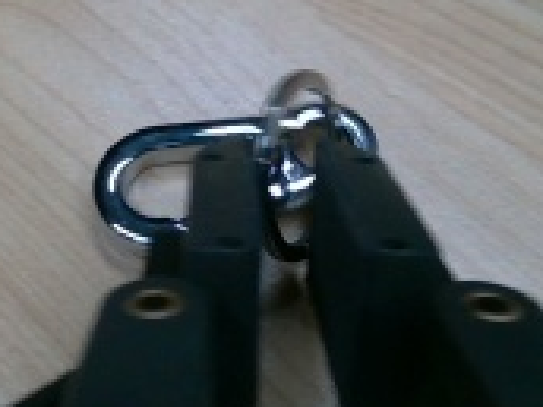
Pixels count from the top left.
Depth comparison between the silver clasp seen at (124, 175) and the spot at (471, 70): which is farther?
spot at (471, 70)

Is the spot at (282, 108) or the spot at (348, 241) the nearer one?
spot at (348, 241)

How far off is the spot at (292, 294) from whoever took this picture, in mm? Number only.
98

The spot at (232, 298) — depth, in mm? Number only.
74

